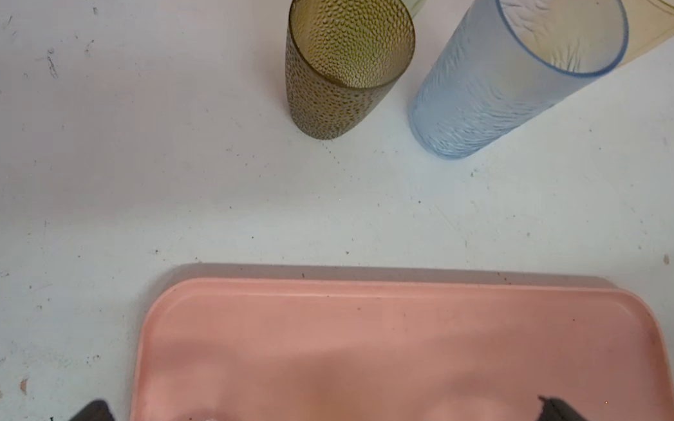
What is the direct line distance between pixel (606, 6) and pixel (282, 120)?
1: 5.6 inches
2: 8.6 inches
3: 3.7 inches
2
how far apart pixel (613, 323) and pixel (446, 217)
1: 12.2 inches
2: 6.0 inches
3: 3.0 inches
2
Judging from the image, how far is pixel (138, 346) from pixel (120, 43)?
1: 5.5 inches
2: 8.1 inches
2
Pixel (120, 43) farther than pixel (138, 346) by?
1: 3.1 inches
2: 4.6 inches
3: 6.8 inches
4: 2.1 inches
4
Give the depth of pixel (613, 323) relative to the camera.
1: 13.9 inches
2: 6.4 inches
1
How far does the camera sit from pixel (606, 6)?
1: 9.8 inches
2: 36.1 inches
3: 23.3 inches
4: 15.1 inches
1
